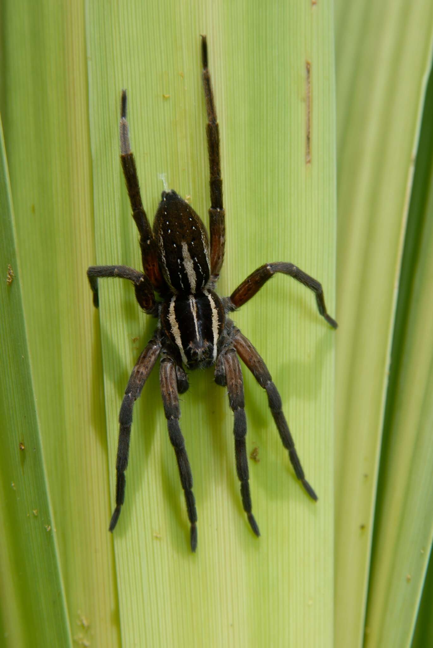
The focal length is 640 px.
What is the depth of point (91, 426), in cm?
7.3
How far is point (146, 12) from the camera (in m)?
0.07
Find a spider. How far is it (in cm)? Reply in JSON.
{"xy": [196, 315], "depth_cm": 7.4}
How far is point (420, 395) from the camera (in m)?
0.07
